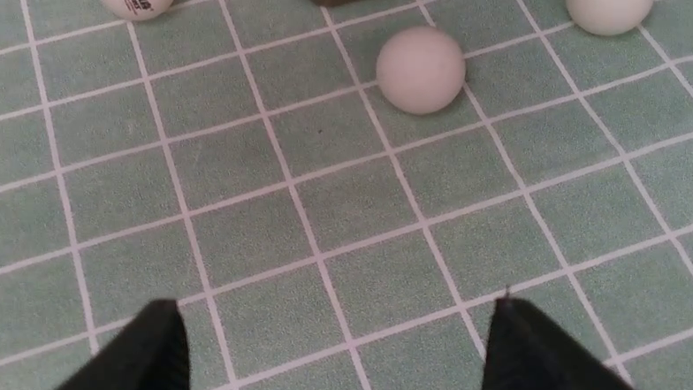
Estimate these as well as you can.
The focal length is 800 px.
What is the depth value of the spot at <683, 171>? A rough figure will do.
That's 360 mm.

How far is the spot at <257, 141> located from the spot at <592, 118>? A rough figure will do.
That's roughly 155 mm.

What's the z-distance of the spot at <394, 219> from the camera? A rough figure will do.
The spot at <394, 219> sits about 346 mm away.

